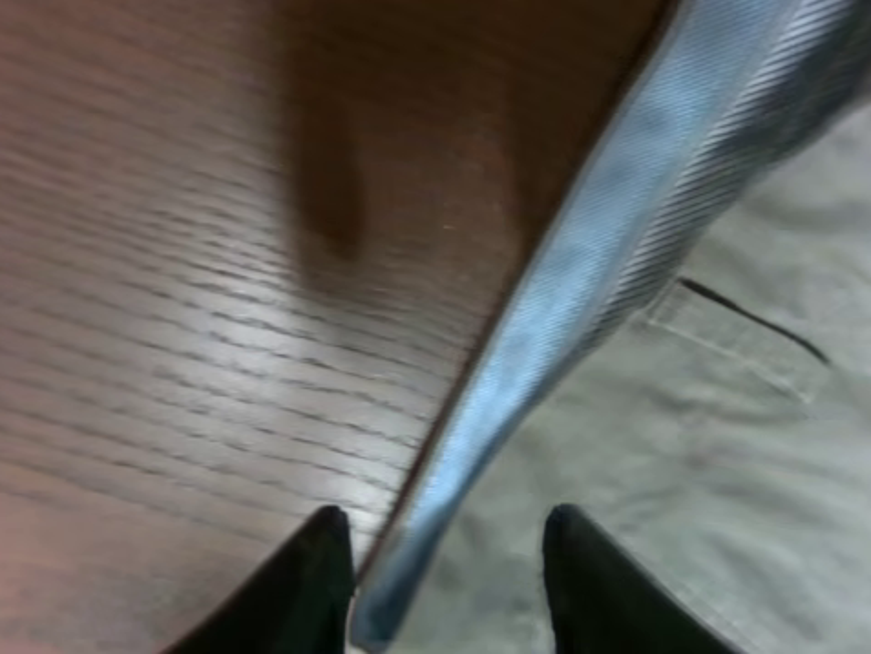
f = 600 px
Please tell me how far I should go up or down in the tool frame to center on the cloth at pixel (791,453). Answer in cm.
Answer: The gripper's vertical error to the cloth at pixel (791,453), expressed in its own frame, is 3.0 centimeters down.
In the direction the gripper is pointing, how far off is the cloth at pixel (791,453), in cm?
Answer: Measured along the approach axis, the fingertips are short of the cloth by 5.9 centimeters.
